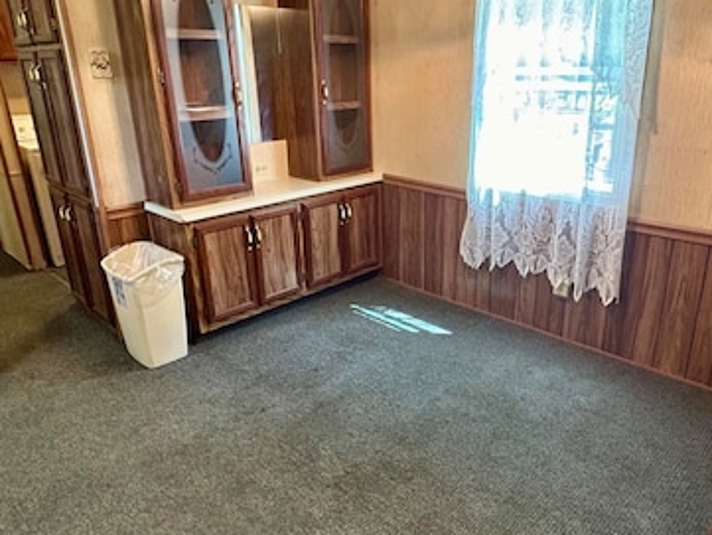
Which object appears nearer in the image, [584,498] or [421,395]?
[584,498]

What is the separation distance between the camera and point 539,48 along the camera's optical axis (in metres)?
2.49

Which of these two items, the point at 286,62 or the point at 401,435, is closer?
the point at 401,435

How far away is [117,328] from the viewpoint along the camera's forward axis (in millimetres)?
3205

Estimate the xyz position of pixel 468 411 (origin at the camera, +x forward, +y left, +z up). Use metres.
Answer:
(2.37, -0.52, -0.65)

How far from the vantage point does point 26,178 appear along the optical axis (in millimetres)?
4205

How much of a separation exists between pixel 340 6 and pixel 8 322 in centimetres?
278

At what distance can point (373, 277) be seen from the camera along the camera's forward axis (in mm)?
3901

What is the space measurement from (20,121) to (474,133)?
3.43 metres

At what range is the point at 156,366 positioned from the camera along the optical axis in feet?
9.36

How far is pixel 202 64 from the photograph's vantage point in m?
2.91

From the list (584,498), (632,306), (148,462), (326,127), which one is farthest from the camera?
(326,127)

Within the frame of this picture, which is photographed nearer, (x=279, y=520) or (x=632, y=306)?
(x=279, y=520)

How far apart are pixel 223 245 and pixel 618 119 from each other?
2.09 m

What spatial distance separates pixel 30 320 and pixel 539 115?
3203mm

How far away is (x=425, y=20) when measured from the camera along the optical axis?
308cm

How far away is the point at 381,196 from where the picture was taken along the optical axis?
368 cm

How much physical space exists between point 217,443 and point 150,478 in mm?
274

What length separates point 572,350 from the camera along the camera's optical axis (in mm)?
2816

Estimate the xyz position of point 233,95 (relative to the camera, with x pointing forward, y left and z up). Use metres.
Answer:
(2.97, 0.65, 0.94)

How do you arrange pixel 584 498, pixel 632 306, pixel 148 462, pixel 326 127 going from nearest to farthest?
pixel 584 498 → pixel 148 462 → pixel 632 306 → pixel 326 127

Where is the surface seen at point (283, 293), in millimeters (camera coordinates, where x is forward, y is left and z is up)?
(3308, 423, -155)

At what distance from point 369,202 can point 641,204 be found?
1.75 m
